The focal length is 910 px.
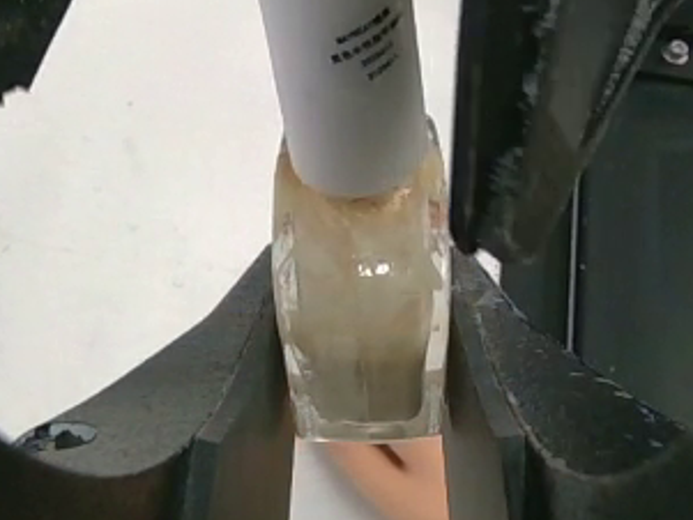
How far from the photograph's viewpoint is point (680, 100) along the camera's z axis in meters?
0.474

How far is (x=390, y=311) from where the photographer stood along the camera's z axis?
113 millimetres

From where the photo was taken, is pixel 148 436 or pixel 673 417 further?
pixel 673 417

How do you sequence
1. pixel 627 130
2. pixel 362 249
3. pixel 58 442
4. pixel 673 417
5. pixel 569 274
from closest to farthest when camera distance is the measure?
pixel 58 442 < pixel 362 249 < pixel 673 417 < pixel 569 274 < pixel 627 130

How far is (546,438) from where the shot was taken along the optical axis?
77 mm

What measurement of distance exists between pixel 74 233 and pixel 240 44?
0.133 metres

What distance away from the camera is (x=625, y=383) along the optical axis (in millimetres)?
407

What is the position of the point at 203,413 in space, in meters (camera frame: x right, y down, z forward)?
(-0.013, 0.014, 0.085)

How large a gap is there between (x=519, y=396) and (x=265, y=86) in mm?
394

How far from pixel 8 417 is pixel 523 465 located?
35.0 cm

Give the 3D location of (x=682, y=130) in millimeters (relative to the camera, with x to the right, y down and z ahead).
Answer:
(177, -68, 465)

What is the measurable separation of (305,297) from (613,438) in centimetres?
4.8

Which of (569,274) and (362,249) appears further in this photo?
(569,274)

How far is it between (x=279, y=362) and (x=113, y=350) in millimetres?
295

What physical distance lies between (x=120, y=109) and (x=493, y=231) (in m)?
0.391

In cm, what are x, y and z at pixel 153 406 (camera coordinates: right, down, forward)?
(-1.8, 1.3, 8.6)

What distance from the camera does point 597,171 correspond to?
45.4 cm

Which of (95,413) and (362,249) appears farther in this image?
(362,249)

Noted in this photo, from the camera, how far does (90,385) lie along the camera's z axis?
392 mm

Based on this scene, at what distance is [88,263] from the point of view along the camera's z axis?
1.362 ft

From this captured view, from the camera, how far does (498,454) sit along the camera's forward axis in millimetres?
83

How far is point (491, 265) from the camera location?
431 millimetres

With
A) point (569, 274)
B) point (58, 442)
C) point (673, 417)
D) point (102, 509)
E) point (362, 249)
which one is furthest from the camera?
point (569, 274)
